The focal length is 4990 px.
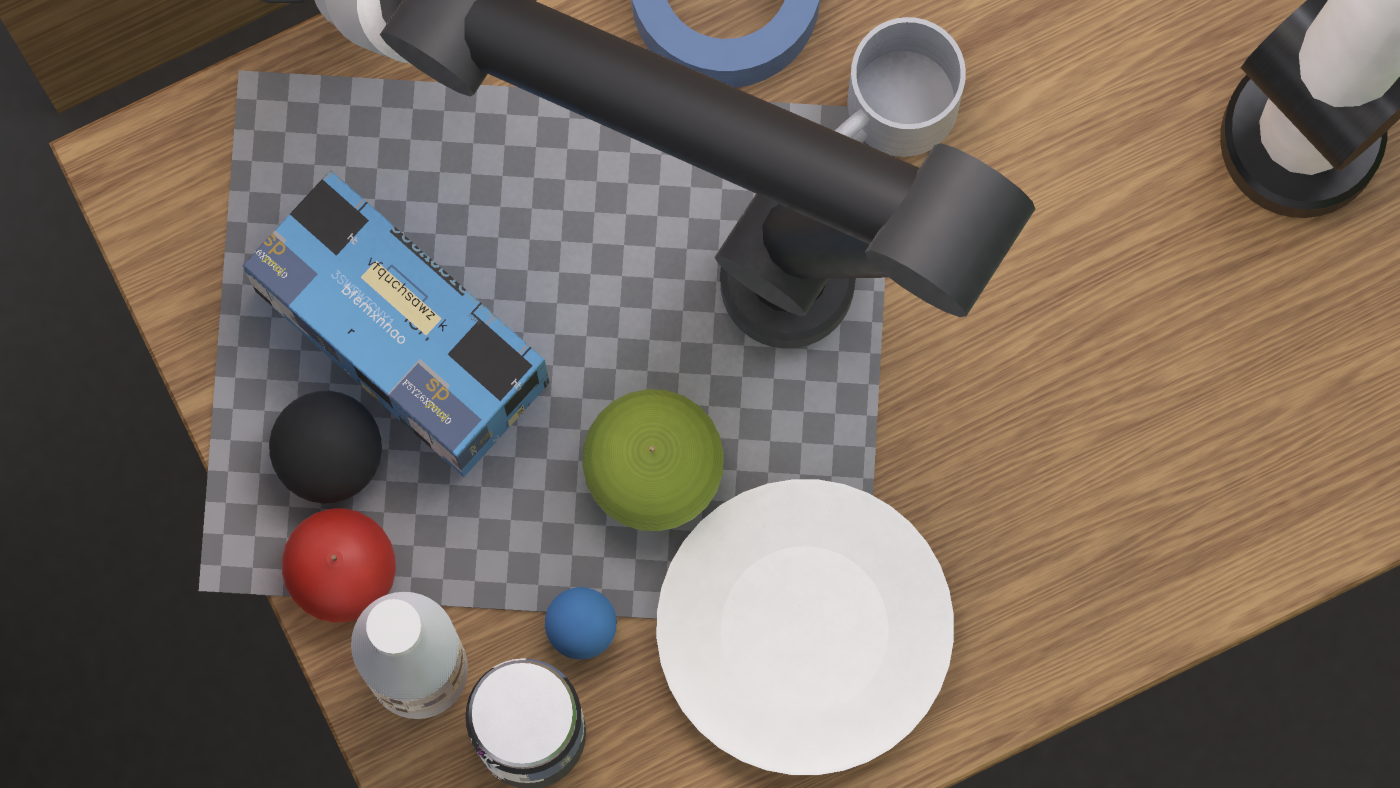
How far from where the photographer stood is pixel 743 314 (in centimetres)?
296.9

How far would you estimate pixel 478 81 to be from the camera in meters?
2.733

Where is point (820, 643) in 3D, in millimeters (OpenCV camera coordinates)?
(72, 148, 2969)

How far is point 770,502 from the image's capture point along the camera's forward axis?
2.970m

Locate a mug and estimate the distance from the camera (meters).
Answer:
(904, 87), 3.022 meters

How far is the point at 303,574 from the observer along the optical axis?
2923mm

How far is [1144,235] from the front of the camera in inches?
118.67

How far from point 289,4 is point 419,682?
1288 mm

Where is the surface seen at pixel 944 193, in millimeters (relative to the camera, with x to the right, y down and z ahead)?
(125, -102, 2549)

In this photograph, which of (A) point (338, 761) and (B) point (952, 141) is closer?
(B) point (952, 141)

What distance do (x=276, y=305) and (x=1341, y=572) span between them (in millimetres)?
655

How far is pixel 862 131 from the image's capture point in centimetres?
299.7

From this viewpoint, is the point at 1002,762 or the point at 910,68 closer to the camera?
the point at 910,68

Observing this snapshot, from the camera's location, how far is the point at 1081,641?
2976 millimetres

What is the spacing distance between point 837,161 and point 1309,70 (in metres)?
0.349

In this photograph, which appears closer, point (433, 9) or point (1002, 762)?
point (433, 9)

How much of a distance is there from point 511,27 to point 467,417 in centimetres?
29.7

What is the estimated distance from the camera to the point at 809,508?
2.972 meters

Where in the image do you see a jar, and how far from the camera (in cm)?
(526, 723), 283.7 cm
